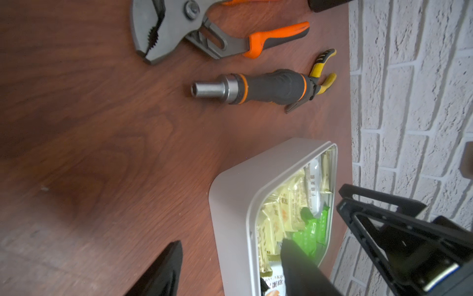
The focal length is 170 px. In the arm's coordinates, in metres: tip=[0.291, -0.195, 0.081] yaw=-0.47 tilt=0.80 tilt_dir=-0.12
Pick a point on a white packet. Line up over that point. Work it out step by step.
White packet: pixel (272, 281)
Where the gripper would land: (179, 200)
Gap right in the image ≈ 0.077 m
Gap up in the image ≈ -0.103 m
Image right, in the arm's axes = (cos(yaw), sin(yaw)) = (cos(-0.47), sin(-0.47)) = (0.892, -0.453)
Image up, in the arm's axes = (-sin(yaw), cos(yaw)) = (0.453, 0.892)
Move = gap right × image right + gap up × image up = 0.077 × (0.892, -0.453) + (-0.103) × (0.453, 0.892) = (0.022, -0.127) m
Goal = tip + move = (0.291, -0.195) + (0.022, -0.127) = (0.313, -0.322) m
Distance to move = √(0.022² + (-0.127)²) = 0.129 m
Already lined up (within 0.02 m)? 0.129 ≥ 0.02, so no
